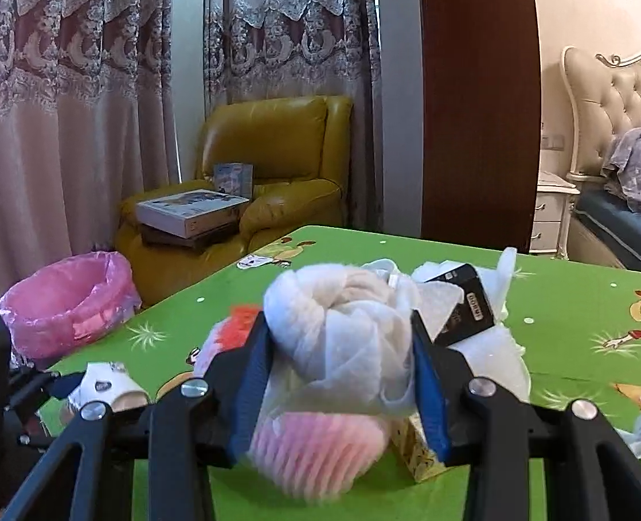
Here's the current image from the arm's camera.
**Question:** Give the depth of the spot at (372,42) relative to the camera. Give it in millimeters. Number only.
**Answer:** 1519

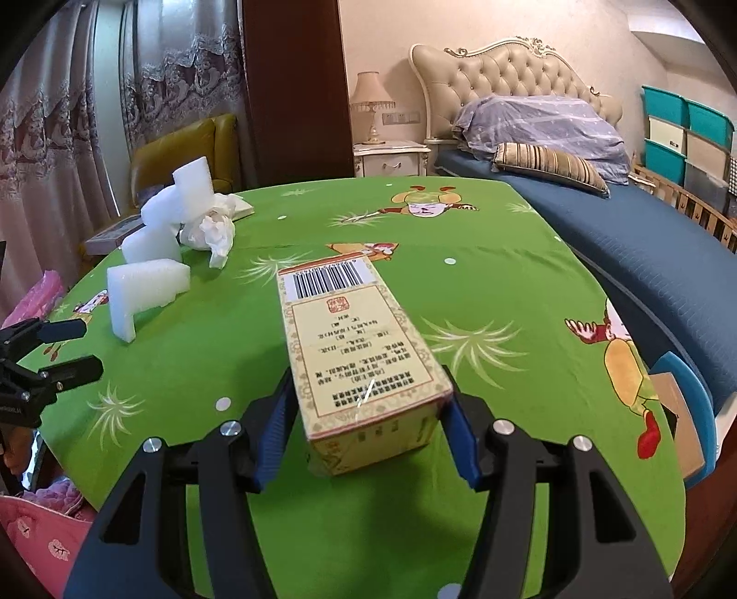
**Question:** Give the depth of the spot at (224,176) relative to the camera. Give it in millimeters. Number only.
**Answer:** 1375

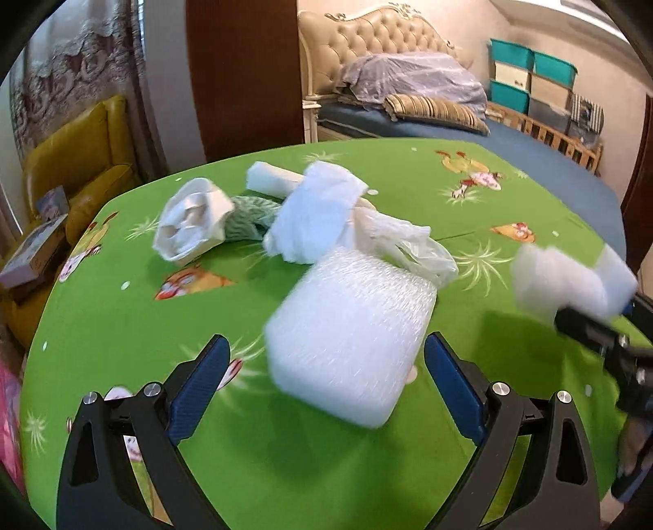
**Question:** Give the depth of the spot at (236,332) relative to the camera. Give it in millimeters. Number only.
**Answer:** 153

